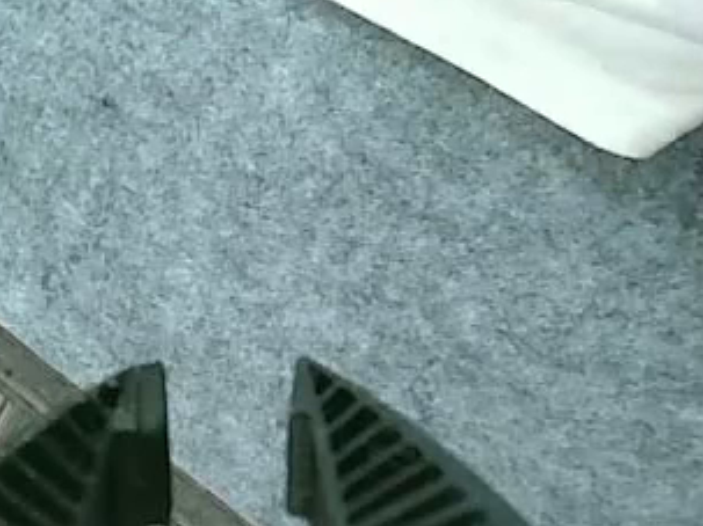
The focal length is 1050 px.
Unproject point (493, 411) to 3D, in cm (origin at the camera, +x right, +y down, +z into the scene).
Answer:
(3.6, 3.8, 27.5)

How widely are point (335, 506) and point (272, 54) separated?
19.6cm

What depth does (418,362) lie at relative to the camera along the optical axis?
28.0 cm

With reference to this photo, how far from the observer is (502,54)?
262 mm

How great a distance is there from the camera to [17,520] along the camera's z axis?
0.325 ft

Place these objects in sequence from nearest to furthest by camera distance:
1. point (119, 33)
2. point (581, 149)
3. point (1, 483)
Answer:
point (1, 483), point (581, 149), point (119, 33)

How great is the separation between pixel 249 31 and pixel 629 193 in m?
0.108

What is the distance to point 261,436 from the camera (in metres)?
0.295

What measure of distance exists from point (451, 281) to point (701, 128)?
69 millimetres

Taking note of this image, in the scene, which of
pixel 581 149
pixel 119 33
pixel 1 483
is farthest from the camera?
pixel 119 33

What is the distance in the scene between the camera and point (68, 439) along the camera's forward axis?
114 mm

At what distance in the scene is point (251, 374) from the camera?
294 mm

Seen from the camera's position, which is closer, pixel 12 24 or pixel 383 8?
pixel 383 8

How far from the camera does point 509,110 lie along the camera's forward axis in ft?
0.875

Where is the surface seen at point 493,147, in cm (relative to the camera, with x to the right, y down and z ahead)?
(3.5, -2.9, 26.9)

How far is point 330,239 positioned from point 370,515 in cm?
18.1

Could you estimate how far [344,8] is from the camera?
276 millimetres

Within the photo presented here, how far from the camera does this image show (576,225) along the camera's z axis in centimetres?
26.5

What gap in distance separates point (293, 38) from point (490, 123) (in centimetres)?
5.8

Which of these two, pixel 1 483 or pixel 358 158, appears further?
pixel 358 158

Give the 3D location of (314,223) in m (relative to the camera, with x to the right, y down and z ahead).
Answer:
(-0.010, -0.011, 0.284)

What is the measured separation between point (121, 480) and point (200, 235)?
17.9 cm

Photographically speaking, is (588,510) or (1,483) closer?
(1,483)
